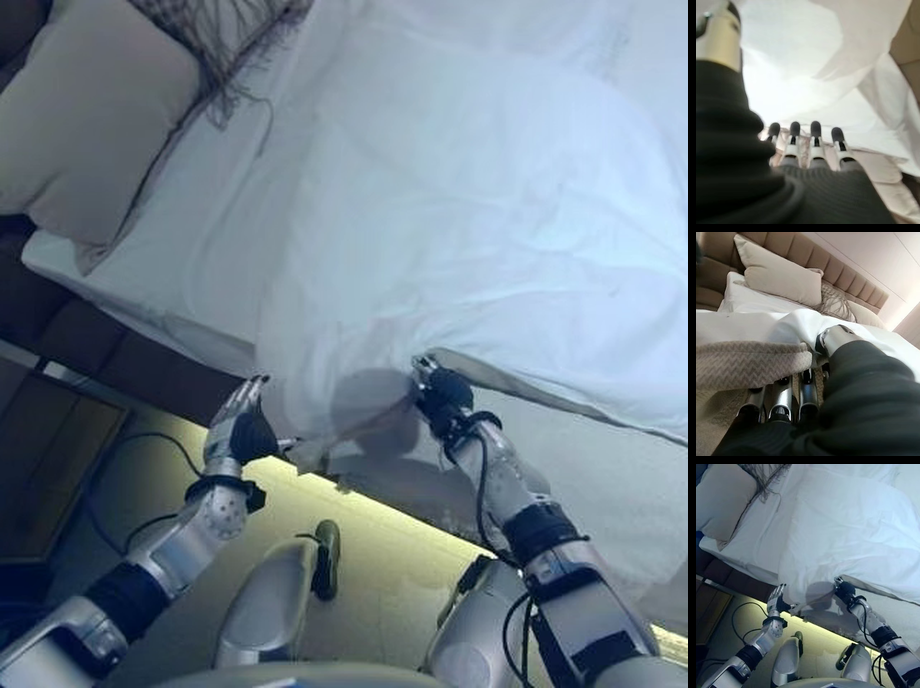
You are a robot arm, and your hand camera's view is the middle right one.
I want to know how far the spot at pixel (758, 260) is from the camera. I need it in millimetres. It's about 858 millimetres away.
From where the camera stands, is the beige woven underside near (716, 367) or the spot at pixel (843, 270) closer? It looks like the beige woven underside near (716, 367) is nearer.
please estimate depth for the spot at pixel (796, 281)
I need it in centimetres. I'd estimate 96.0 centimetres.
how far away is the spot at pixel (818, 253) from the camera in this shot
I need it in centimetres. It's about 119.6 centimetres away.
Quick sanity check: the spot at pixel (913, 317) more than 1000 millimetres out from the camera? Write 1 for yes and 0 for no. 1
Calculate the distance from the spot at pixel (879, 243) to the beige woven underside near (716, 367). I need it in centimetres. About 191.0 centimetres, straight-line.
